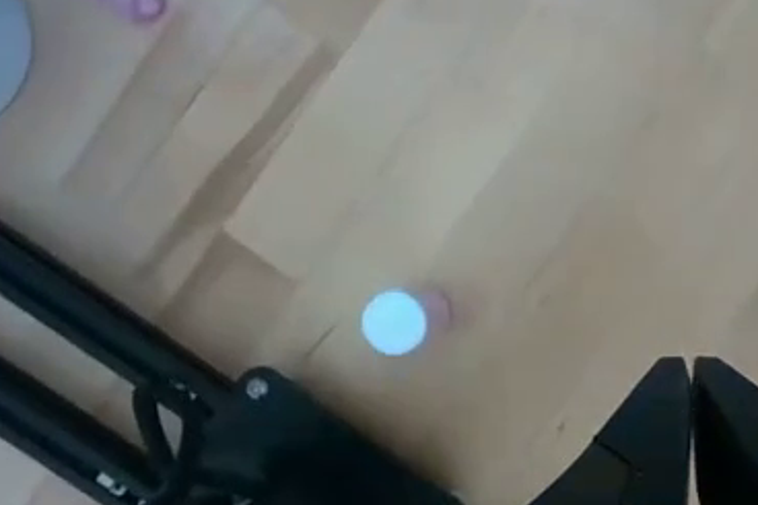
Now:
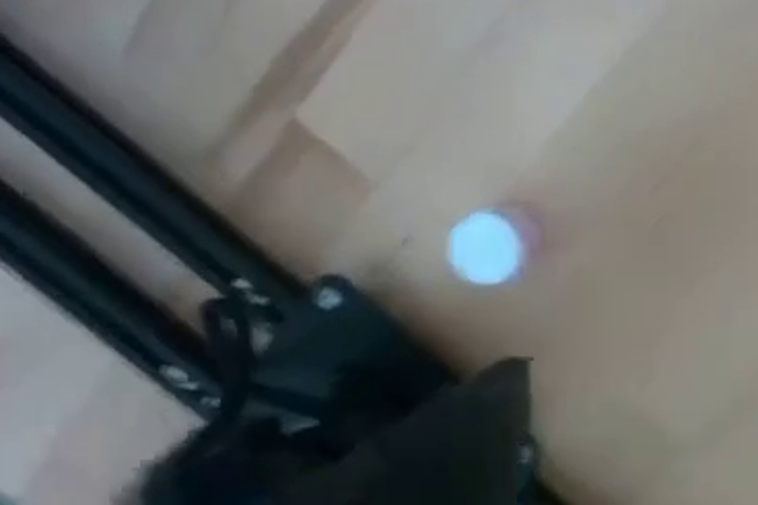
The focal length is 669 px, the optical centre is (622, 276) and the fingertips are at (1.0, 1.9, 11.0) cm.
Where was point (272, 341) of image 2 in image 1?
[205, 432]
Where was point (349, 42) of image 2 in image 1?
[270, 162]
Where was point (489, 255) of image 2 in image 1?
[400, 328]
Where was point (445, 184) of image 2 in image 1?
[361, 276]
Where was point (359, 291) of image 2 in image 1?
[287, 380]
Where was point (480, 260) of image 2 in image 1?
[392, 332]
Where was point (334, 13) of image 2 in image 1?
[256, 140]
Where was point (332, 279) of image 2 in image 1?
[260, 371]
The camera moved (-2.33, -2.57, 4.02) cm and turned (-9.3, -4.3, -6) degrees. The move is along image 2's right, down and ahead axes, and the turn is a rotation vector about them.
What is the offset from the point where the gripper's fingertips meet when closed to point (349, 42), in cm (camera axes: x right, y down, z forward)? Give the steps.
Same point in image 1: (270, 162)
Lens distortion: small
With the camera's turn undone = (270, 162) rotated by (9.3, 4.3, 6) degrees = (337, 18)
Disparity in y = 18 - 42 = -24 px
Pixels from centre = 18 - 276 = -258 px
Depth = (focal length · move down - pixels from centre · move ahead) / disparity = (669 · (-2.57) - (-258) · 4.02) / (-24) = (-1719.33 - (-1037.16)) / (-24) = -682.17 / (-24) = 28.4 cm
Right of the camera ≈ -11.7 cm
Down from the camera ≈ -10.0 cm
From the fingertips = (right, down, depth) - fingertips = (-11.7, -10.0, 28.4) - (1.0, 1.9, 11.0) = (-12.7, -11.9, 17.4) cm
Would closing now pinch that exact spot? no
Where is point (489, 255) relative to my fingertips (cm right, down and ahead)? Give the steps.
Same point in image 1: (400, 328)
Lens distortion: small
With the camera's turn undone = (400, 328) rotated by (9.3, 4.3, 6) degrees = (455, 199)
Disparity in y = 199 - 255 = -56 px
Pixels from centre = 199 - 276 = -77 px
Depth = (focal length · move down - pixels from centre · move ahead) / disparity = (669 · (-2.57) - (-77) · 4.02) / (-56) = (-1719.33 - (-309.54)) / (-56) = -1409.79 / (-56) = 25.2 cm
Right of the camera = (x - centre x) · depth / focal length = (489 - 622) · 25.2 / 669 = -5.0 cm
Down from the camera = (y - centre y) · depth / focal length = (255 - 276) · 25.2 / 669 = -0.8 cm
From the fingertips = (right, down, depth) - fingertips = (-5.0, -0.8, 25.2) - (1.0, 1.9, 11.0) = (-6.0, -2.7, 14.2) cm
Would closing now pinch that exact spot? no
